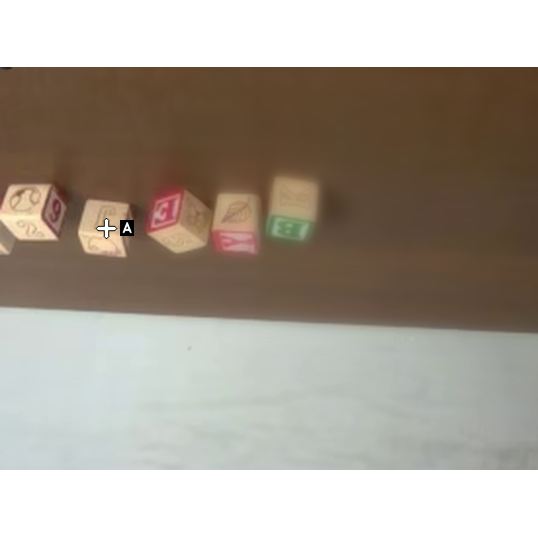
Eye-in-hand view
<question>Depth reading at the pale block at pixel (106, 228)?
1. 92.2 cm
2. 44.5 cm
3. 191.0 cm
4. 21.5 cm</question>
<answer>2</answer>
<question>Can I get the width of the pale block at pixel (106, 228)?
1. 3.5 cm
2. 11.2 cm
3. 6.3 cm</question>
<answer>1</answer>
